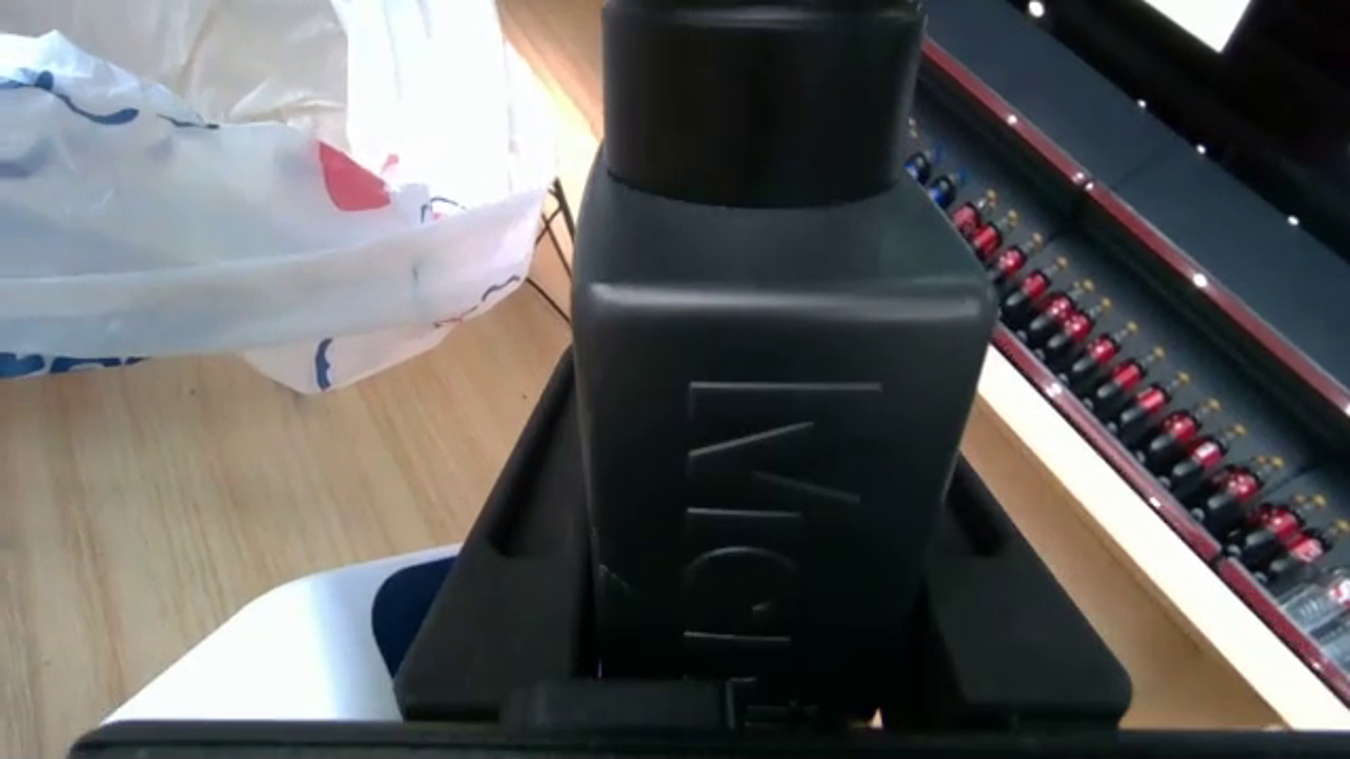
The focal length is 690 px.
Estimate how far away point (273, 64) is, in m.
0.299
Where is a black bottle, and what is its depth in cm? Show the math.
Pixel: (781, 275)
Endpoints: (576, 351), (984, 351)
Size in pixels = 984 - 576 = 408 px
Real size ≈ 3.4 cm
Depth = focal length × real size / size in pixels = 690 × 3.4 / 408 = 5.8 cm
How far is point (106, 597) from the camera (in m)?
0.137
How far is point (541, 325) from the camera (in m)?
0.424
